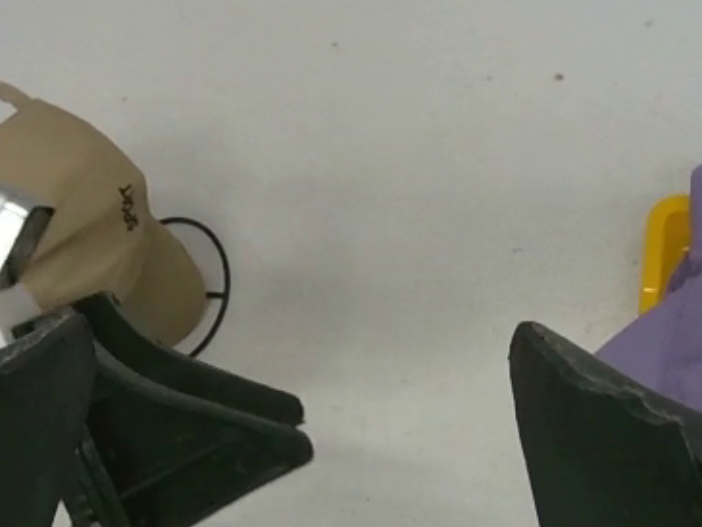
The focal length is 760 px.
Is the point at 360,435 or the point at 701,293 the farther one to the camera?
the point at 360,435

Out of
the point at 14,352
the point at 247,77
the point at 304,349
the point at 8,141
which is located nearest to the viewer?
the point at 14,352

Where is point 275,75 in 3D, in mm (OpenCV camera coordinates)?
(-71, -176, 704)

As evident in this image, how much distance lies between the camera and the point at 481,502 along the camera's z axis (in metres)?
0.53

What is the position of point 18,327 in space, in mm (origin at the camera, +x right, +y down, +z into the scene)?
(-139, 27, 310)

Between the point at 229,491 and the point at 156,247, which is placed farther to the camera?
the point at 156,247

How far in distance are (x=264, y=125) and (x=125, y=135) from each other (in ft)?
0.55

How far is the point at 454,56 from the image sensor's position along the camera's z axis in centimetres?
62.8

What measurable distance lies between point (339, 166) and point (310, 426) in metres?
0.22

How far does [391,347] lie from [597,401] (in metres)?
0.49

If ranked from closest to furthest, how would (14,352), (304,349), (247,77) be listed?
(14,352) → (304,349) → (247,77)

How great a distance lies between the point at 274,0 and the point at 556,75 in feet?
0.97

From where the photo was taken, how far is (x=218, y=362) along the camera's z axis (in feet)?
2.15

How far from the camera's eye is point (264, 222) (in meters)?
0.67

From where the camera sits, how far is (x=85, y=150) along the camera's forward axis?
1.691 ft

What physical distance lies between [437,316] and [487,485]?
0.421ft

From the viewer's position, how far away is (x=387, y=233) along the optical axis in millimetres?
614

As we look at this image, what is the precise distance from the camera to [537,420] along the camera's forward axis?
135mm

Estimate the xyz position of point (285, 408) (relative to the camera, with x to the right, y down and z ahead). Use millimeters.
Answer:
(-33, 73, 381)

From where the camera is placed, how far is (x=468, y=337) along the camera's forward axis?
22.27 inches

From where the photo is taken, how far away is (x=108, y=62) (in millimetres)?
808

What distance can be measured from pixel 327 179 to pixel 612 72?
24.3cm

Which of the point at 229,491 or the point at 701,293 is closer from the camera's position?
the point at 229,491
